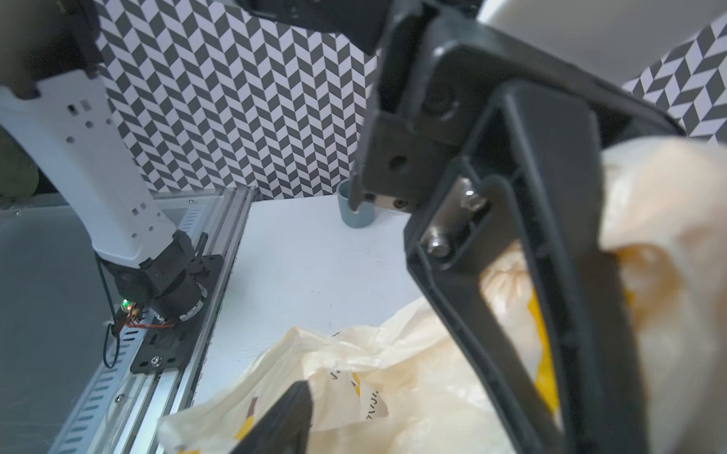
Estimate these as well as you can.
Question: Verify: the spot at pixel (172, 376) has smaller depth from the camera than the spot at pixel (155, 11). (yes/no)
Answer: Yes.

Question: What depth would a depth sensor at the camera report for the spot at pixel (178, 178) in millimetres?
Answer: 677 mm.

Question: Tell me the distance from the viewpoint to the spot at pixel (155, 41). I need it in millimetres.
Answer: 503 mm.

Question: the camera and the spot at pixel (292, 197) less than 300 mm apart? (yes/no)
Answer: No.

